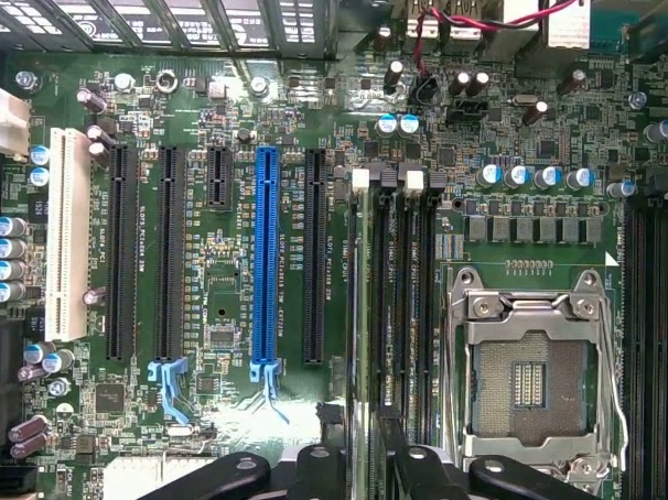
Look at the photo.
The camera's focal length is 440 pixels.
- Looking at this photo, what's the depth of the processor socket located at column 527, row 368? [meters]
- ~0.188 meters
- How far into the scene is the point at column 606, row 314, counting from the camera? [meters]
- ~0.191 meters
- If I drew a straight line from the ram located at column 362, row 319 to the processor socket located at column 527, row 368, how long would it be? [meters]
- ~0.077 meters
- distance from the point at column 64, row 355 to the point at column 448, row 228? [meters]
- ~0.173 meters
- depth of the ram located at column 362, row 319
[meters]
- ~0.184 meters
